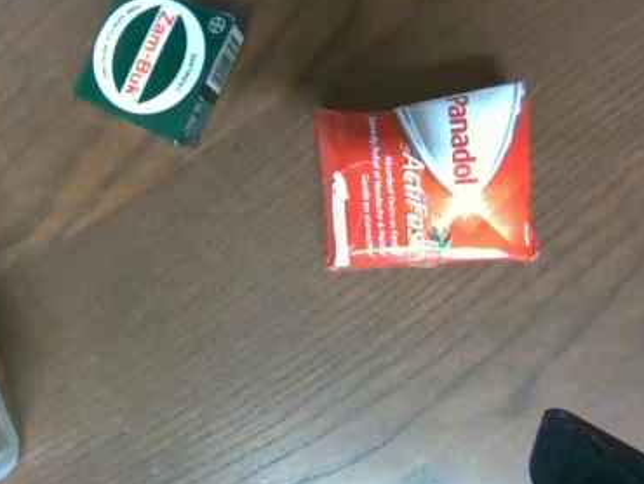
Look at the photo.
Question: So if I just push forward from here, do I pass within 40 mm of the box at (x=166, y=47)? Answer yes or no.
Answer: No

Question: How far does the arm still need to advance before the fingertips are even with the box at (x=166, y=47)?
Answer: 203 mm more.

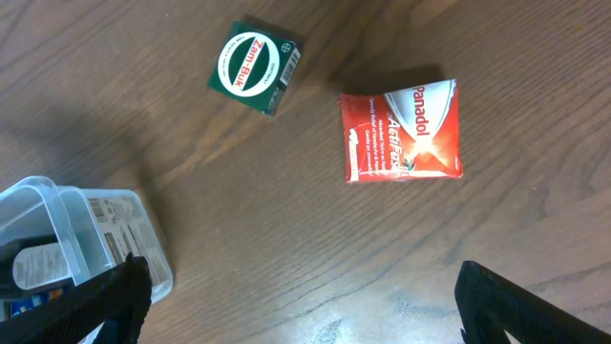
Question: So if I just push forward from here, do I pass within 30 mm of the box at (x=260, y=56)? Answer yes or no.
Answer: No

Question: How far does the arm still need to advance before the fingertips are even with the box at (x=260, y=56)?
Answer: 204 mm more.

